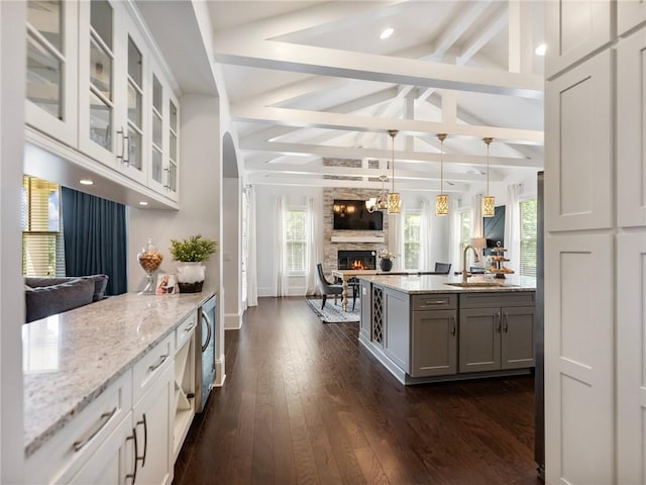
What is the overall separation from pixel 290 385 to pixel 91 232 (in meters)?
4.99

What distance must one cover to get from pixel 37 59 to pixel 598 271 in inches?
87.7

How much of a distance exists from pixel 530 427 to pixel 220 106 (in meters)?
3.62

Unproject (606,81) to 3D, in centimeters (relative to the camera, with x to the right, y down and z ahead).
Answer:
(115, -65, 133)

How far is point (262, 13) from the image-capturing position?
2.53 metres

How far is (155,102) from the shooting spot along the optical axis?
2316 mm

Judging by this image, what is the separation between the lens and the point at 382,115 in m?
7.23

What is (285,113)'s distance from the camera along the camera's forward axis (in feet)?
13.0

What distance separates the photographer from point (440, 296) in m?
3.07

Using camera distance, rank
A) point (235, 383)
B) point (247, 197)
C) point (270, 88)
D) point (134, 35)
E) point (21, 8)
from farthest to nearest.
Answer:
1. point (247, 197)
2. point (270, 88)
3. point (235, 383)
4. point (134, 35)
5. point (21, 8)

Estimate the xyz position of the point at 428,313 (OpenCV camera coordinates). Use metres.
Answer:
(0.98, 0.66, 3.05)

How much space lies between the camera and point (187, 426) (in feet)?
6.99

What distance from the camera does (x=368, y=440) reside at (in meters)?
2.17

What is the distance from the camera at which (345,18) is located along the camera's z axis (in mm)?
2699

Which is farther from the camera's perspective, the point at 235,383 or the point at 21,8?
the point at 235,383

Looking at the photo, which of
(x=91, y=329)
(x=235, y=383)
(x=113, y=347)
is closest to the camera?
(x=113, y=347)

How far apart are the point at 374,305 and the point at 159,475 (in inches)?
113

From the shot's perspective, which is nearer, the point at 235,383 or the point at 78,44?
the point at 78,44

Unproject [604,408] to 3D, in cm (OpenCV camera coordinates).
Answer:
(116, 68, 135)

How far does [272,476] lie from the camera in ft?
6.00

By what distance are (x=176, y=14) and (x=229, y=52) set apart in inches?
27.3

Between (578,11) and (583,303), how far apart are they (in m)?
1.31

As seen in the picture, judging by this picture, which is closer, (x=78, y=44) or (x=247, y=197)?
(x=78, y=44)
